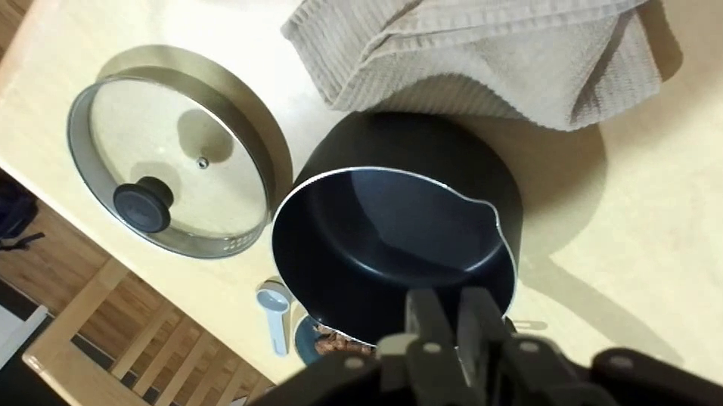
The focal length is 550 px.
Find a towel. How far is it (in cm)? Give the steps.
Pixel: (544, 61)
Edges: (305, 65), (656, 65)
Apparent size = 656 - 305 = 351 px
Actual size ≈ 24.4 cm
Depth = focal length * actual size / apparent size = 550 * 24.4 / 351 = 38.2 cm
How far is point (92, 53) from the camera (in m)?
0.48
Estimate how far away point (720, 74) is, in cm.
36.7
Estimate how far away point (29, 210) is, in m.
1.95
